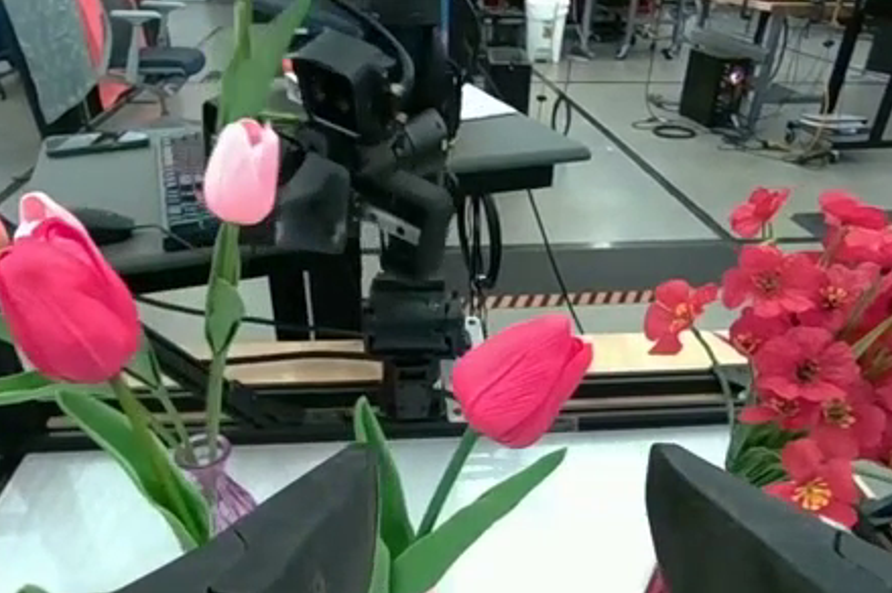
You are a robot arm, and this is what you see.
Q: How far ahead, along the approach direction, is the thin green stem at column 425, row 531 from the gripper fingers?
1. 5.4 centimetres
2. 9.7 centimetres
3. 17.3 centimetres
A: 2.
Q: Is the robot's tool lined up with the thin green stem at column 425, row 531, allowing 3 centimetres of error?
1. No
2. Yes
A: 1.
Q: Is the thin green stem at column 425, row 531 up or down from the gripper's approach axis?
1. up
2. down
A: 2.
